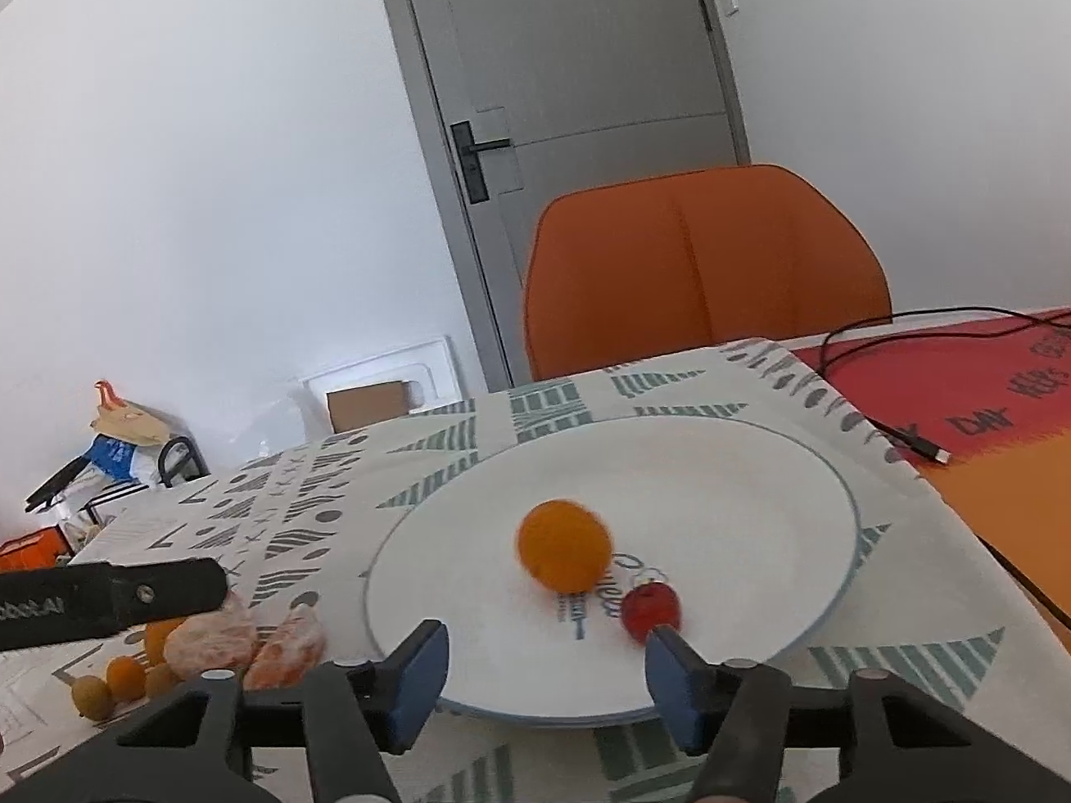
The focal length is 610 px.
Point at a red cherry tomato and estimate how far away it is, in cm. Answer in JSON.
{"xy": [652, 610], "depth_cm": 22.1}
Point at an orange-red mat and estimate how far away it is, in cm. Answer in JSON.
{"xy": [1019, 440], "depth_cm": 29.4}
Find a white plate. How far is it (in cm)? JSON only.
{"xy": [732, 457], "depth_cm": 29.1}
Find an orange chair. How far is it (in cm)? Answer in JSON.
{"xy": [707, 268], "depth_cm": 74.5}
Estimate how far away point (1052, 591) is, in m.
0.193
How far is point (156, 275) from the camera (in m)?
1.533
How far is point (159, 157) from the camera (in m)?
1.366
